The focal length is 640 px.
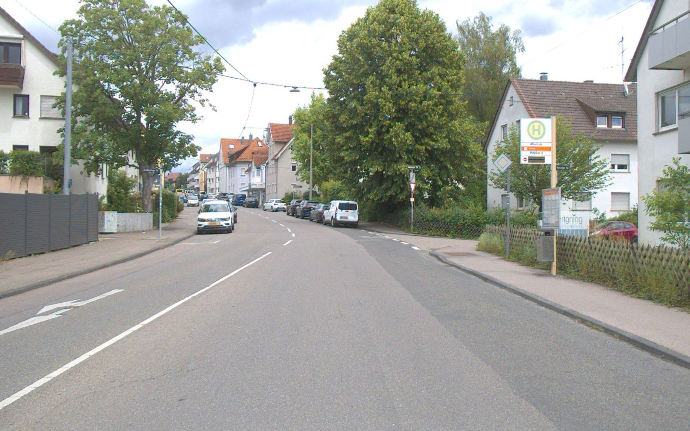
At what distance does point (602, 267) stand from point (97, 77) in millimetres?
28552

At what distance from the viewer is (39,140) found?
35.5 m

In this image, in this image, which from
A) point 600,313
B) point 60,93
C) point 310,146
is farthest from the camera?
point 310,146

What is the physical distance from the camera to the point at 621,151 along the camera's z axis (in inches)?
1881

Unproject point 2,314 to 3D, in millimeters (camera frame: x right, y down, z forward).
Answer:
(-5312, 1464, 9974)

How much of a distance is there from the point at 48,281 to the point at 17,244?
18.6 ft

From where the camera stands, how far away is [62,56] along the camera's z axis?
109 ft

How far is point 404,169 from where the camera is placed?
4103 cm

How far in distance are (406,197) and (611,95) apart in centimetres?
2155

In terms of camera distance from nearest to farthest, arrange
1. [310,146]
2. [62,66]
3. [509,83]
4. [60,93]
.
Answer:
[62,66], [60,93], [509,83], [310,146]

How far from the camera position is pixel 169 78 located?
34.8 metres

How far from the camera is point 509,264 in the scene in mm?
17120

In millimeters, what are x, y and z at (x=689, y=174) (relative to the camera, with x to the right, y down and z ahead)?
(9565, -1078, 17559)

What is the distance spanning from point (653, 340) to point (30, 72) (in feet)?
120

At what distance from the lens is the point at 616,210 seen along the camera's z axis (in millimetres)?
47612

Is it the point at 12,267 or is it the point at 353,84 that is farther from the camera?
the point at 353,84

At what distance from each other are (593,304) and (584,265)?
409 cm

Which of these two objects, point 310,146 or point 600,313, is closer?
point 600,313

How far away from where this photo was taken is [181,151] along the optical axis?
116ft

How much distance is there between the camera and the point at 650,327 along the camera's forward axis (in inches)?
312

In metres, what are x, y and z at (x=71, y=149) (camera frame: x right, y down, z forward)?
(-15.49, -3.59, 36.24)

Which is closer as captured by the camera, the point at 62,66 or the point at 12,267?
the point at 12,267

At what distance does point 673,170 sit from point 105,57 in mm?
26417
